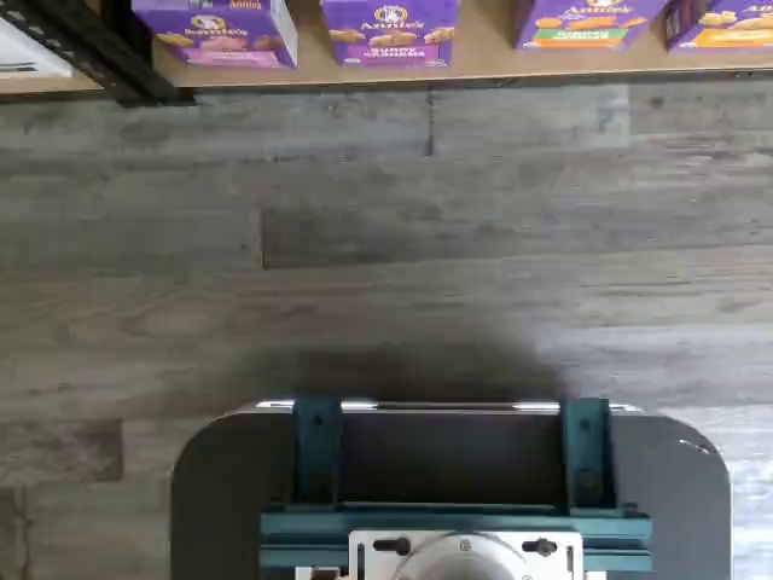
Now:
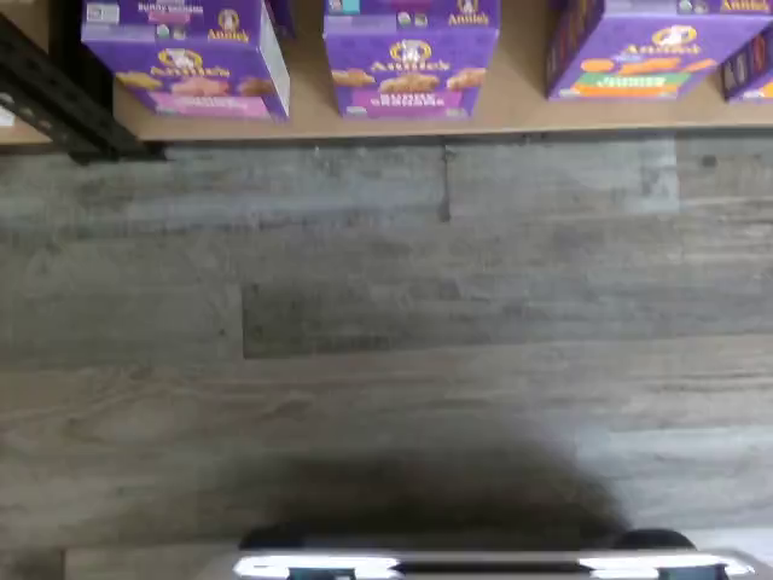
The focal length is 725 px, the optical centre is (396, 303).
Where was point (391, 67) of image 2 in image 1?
[377, 26]
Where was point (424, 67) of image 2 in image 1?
[403, 26]
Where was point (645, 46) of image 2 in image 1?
[584, 7]
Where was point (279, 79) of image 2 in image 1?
[288, 37]
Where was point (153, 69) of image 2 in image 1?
[187, 30]
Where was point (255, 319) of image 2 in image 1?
[272, 237]
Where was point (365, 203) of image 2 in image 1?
[362, 139]
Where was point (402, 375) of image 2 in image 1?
[393, 283]
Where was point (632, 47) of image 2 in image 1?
[573, 8]
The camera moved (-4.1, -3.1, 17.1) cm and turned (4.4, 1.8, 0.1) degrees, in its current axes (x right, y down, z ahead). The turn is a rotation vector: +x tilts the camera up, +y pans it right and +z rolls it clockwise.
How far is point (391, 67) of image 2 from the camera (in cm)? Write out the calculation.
Same point in image 1: (377, 26)
Lens distortion: small
With the camera's turn undone = (377, 26) rotated by (-4.4, -1.8, -0.1) degrees = (355, 88)
Shift in x = 355 - 391 = -36 px
Pixels from centre = 355 - 396 = -41 px
Depth = (focal length × move right - pixels from centre × move ahead) / shift = (725 × (-4.1) - (-41) × 17.1) / (-36) = (-2972.5 - (-701.1)) / (-36) = -2271.4 / (-36) = 63.1 cm
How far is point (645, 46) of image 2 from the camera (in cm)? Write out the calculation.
Same point in image 1: (584, 7)
Lens distortion: small
With the camera's turn undone = (584, 7) rotated by (-4.4, -1.8, -0.1) degrees = (555, 72)
Shift in x = 555 - 645 = -90 px
Pixels from centre = 555 - 396 = 159 px
Depth = (focal length × move right - pixels from centre × move ahead) / shift = (725 × (-4.1) - 159 × 17.1) / (-90) = (-2972.5 - 2718.9) / (-90) = -5691.4 / (-90) = 63.2 cm
